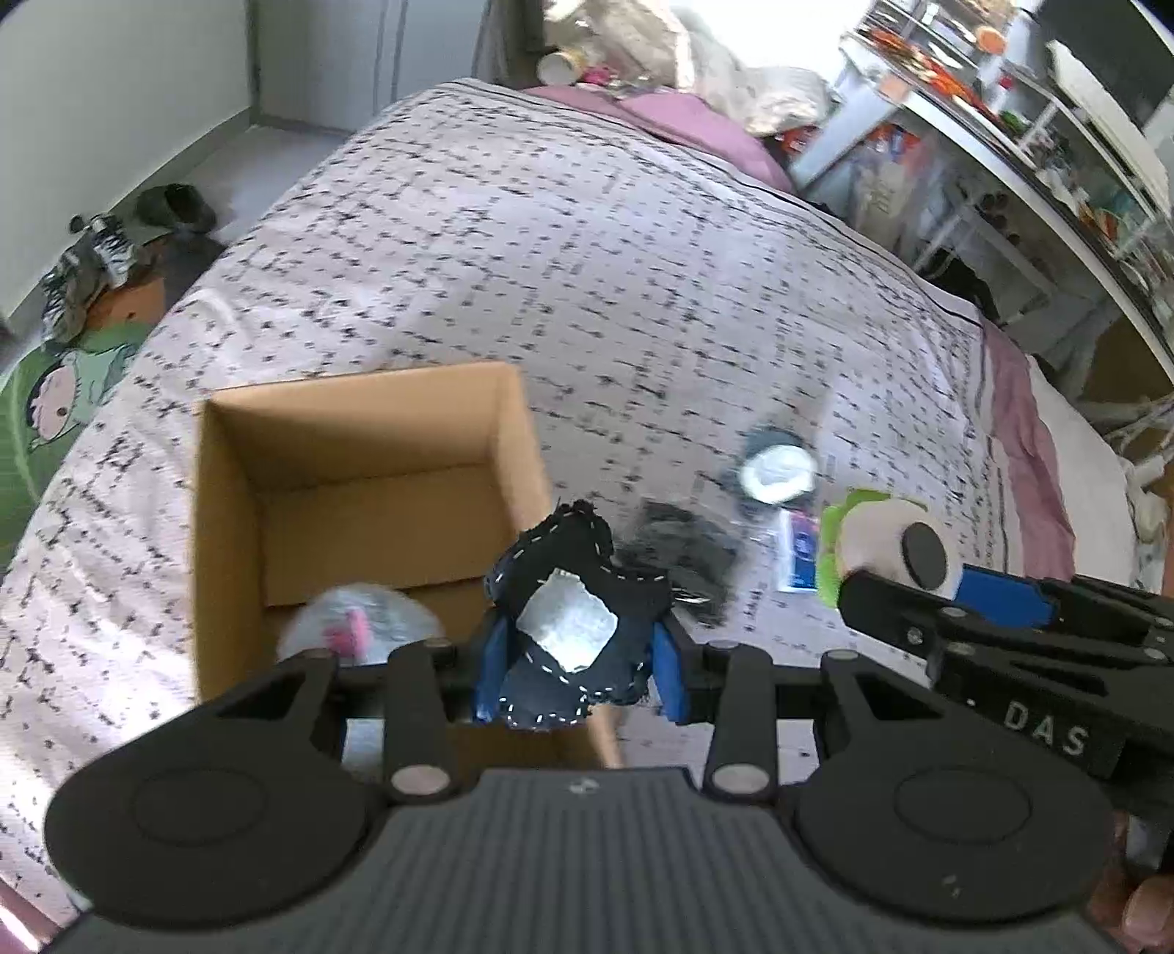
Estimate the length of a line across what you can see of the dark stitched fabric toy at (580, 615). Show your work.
Real span ≈ 5.6 cm
Opposite edges: (570, 503), (589, 703)
Span in the image = √((589 - 570)² + (703 - 503)²) = 201 px
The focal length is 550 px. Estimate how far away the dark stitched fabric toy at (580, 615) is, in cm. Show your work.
Distance from the camera = focal length · real span / span in the image = 550 · 5.6 / 201 = 15.3 cm
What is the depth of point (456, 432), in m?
0.289
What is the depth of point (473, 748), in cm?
25.5
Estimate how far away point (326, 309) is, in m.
0.352
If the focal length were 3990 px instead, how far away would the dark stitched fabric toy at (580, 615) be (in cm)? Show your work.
Distance from the camera = focal length · real span / span in the image = 3990 · 5.6 / 201 = 111.2 cm
